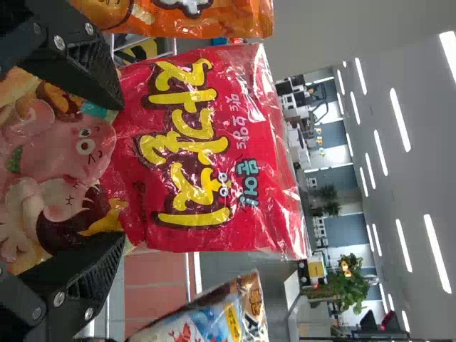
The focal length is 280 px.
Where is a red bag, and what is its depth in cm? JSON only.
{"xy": [200, 149], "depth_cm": 15.9}
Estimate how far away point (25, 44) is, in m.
0.091
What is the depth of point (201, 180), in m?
0.155
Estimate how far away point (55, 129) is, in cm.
16.3
